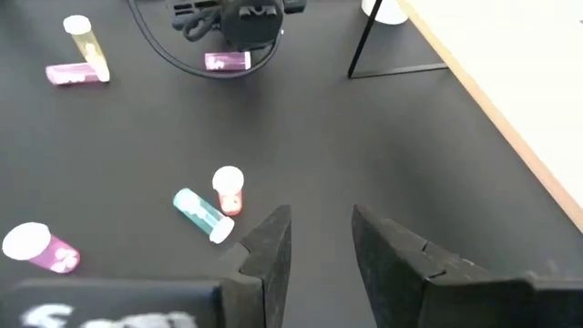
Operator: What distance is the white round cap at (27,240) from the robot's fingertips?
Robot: 24.0 centimetres from the fingertips.
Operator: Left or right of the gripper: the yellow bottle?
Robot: I'd say left.
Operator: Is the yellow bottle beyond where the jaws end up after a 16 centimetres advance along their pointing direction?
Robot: Yes
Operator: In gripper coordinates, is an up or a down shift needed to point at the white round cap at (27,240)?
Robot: You'd move down.
